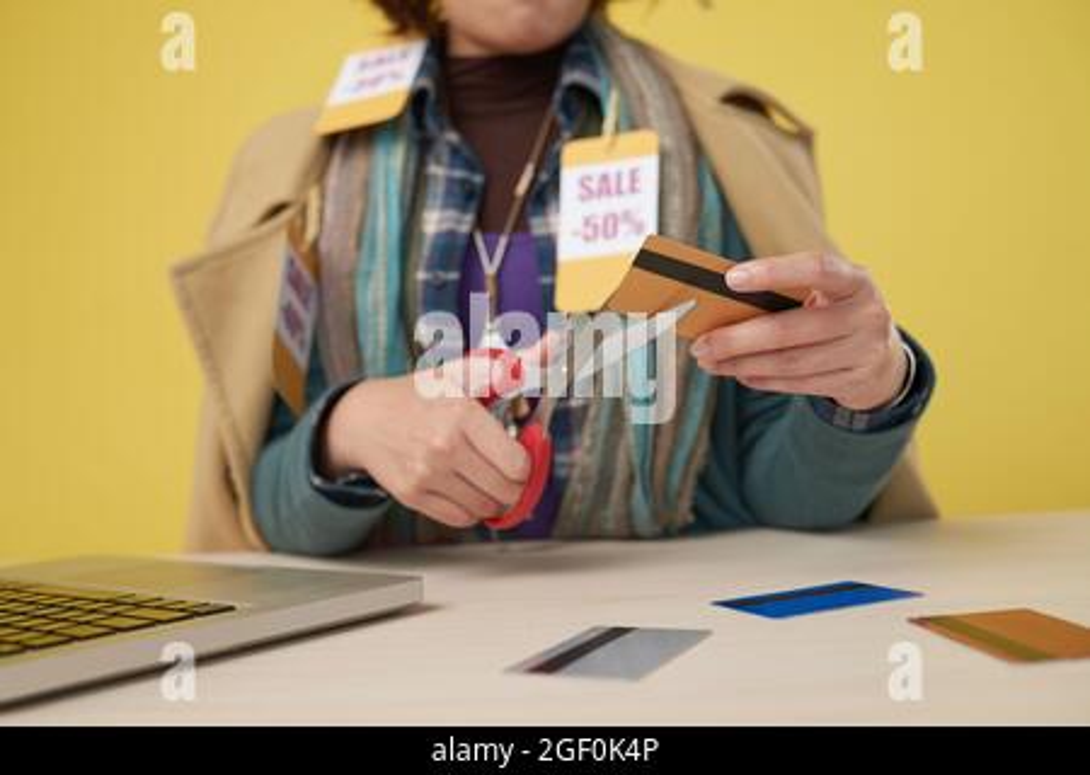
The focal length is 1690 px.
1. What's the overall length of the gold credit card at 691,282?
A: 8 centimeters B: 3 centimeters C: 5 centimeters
A
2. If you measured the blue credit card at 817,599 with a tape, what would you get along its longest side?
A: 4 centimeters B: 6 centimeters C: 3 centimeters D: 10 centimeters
D
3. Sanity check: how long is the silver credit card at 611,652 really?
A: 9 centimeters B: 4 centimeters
A
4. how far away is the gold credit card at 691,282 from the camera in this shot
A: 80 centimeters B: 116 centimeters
A
